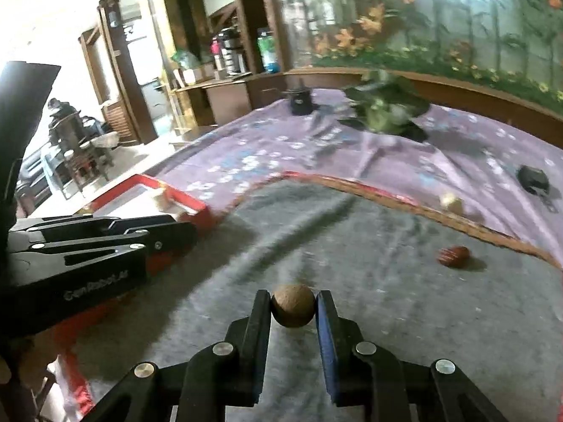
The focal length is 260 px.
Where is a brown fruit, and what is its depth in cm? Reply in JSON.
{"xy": [293, 305], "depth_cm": 11.2}
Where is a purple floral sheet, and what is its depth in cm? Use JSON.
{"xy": [470, 156], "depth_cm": 34.0}
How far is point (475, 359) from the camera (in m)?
0.137
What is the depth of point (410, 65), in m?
1.006
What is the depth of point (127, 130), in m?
3.272
